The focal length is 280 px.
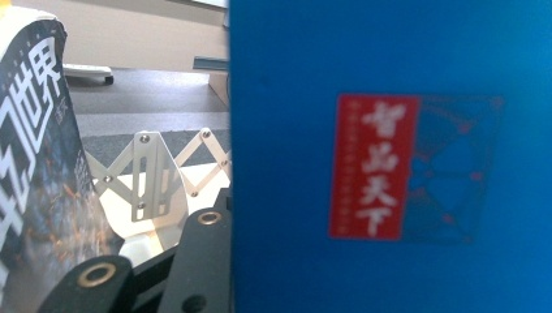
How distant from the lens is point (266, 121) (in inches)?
2.00

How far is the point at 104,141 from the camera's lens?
136.7 cm

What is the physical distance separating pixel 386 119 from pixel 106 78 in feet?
6.962

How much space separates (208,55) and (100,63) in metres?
0.507

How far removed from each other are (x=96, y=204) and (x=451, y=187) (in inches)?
12.28

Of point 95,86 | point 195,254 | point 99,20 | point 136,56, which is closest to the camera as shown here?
point 195,254

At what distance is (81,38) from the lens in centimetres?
117.4

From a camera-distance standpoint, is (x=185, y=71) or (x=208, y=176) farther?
(x=185, y=71)

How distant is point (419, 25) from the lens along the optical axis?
0.149 feet

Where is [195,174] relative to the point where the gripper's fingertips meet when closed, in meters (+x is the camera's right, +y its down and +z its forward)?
(-0.146, 0.022, 0.363)

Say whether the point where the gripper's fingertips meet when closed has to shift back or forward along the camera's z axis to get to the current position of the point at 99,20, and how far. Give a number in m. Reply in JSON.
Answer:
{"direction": "forward", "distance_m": 1.049}

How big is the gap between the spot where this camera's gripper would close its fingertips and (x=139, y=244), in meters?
0.315

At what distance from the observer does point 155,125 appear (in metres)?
1.588

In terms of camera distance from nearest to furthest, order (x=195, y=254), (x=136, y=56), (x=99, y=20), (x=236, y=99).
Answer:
(x=236, y=99) → (x=195, y=254) → (x=99, y=20) → (x=136, y=56)

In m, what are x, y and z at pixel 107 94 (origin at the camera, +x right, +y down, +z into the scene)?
(-1.013, -0.371, 1.681)

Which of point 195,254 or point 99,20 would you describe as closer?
point 195,254

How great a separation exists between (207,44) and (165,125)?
20.19 inches

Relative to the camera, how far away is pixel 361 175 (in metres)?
0.052

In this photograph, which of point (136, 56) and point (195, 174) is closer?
point (195, 174)

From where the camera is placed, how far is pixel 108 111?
5.105 feet

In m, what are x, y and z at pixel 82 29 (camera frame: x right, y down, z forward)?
(-0.800, -0.525, 1.155)

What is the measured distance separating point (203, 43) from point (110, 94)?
2.314ft

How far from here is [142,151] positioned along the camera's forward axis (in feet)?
0.971

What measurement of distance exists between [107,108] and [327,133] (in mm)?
1818

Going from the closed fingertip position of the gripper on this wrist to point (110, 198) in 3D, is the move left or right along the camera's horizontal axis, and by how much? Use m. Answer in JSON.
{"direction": "left", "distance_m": 0.241}

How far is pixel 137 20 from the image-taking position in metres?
1.230

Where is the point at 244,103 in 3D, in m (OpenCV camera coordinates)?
(-0.006, -0.009, 0.050)
